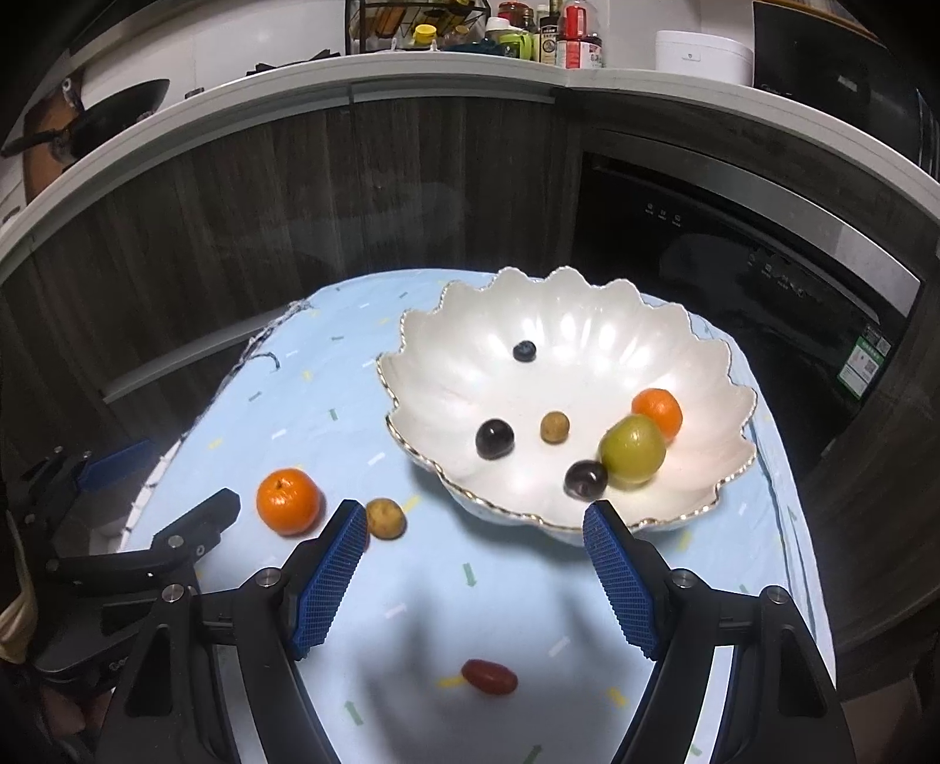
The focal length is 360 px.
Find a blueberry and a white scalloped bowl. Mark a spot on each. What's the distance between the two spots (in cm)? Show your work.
Blueberry: at (494, 436), depth ≈ 25.0 cm
White scalloped bowl: at (605, 346), depth ≈ 33.8 cm
Difference across the image ≈ 14.0 cm
Depth difference = 33.8 - 25.0 = 8.8 cm
Straight-line distance = sqrt(difference across the image^2 + depth difference^2) = sqrt(14.0^2 + 8.8^2) = 16.5 cm
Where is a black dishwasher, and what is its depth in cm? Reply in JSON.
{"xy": [697, 255], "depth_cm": 42.7}
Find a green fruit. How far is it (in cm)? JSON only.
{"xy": [631, 449], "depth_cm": 21.6}
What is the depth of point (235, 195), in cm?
37.0
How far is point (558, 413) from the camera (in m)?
0.263
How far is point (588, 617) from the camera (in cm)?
18.0
